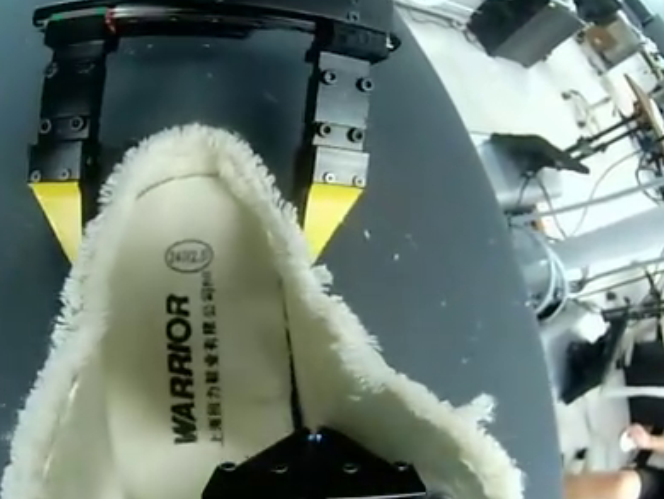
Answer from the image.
Of point <116, 31> and point <445, 373>, the camera is closer to point <116, 31>.
Seen from the camera, the white printed insole seen at <186, 380> lies at a depth of 3.9 in.
Looking at point <172, 424> and point <320, 215>, what sits nearer the lens is point <172, 424>.
The 3D distance between the white printed insole seen at <186, 380> and point <320, 215> comes to 2.9 in.
Looking through the camera, point <406, 14> is about 59.5 in away.
As for point <508, 58> and point <162, 246>, the farther away is point <508, 58>.
